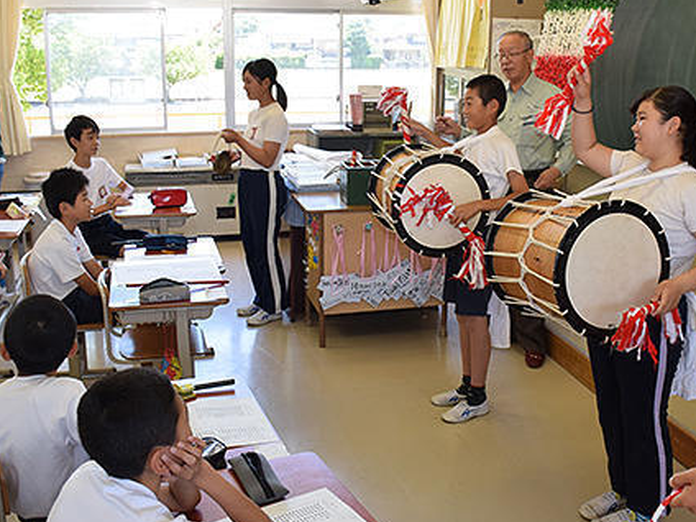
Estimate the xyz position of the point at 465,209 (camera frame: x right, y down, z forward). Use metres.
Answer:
(0.52, -0.23, 3.42)

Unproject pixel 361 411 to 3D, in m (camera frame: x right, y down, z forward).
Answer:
(0.07, 0.76, 4.00)

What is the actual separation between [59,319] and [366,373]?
2.35 metres

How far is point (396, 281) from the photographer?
482cm

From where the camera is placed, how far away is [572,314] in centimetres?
259

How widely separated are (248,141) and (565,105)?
2497mm

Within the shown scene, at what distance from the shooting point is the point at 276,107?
4859 mm

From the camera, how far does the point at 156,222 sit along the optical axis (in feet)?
16.2

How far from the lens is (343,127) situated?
6601mm

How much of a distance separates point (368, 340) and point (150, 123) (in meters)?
3.33

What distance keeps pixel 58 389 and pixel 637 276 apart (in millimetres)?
1814

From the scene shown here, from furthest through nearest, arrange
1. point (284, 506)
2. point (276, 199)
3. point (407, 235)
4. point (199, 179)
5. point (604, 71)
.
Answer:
point (199, 179), point (276, 199), point (604, 71), point (407, 235), point (284, 506)

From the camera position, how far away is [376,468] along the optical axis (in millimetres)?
3462

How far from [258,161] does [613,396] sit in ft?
8.87

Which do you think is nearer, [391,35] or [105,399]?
[105,399]

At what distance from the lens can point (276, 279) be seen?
537 centimetres

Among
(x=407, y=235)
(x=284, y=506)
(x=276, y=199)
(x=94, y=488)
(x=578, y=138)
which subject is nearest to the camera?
(x=94, y=488)

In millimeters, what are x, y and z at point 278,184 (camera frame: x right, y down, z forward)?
(-435, -480, 4976)

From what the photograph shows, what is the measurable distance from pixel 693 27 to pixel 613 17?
25.8 inches

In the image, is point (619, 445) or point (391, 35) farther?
point (391, 35)

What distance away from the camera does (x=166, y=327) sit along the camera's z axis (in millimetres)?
3813

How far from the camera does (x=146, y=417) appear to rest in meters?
1.62
